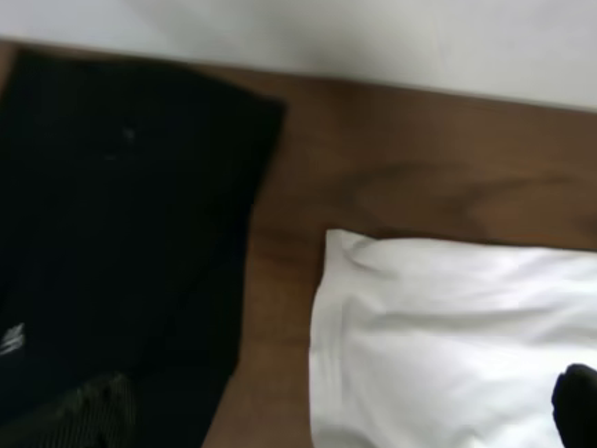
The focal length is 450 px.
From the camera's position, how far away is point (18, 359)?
11.25 inches

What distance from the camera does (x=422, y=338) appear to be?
0.292 meters

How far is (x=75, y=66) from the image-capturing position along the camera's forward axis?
14.22 inches

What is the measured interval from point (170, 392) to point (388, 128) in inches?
9.38

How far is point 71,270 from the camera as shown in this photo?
305mm

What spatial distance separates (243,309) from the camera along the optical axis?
301 millimetres

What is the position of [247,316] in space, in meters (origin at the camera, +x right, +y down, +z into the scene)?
(-0.033, 0.061, 0.300)

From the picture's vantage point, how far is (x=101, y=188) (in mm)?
324

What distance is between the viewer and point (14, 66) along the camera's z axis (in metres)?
0.364

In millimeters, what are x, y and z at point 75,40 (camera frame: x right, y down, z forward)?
(-172, -142, 368)

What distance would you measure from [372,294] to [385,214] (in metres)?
0.059

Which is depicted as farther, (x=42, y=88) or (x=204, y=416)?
(x=42, y=88)

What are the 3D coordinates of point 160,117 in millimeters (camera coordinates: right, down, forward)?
(-99, -78, 341)

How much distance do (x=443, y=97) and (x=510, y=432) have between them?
25.0 cm

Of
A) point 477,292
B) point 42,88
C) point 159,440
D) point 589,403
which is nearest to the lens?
point 589,403

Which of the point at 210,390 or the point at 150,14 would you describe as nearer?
the point at 210,390

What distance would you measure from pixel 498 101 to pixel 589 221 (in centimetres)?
11.8

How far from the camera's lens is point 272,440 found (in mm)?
275

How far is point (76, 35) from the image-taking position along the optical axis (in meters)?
0.363

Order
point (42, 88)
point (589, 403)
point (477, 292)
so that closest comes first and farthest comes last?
1. point (589, 403)
2. point (477, 292)
3. point (42, 88)

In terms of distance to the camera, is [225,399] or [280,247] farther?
[280,247]

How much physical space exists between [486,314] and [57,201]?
303 millimetres

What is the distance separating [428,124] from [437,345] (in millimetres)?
168
